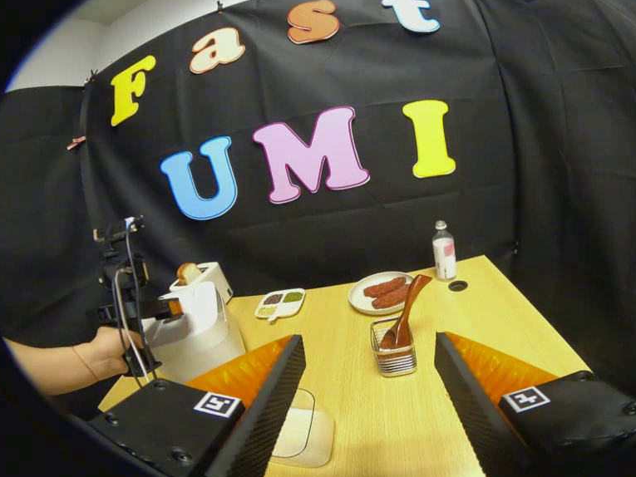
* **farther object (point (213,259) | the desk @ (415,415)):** Point (213,259)
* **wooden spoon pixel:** (405,313)
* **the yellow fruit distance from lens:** Yellow fruit not visible
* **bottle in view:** Yep
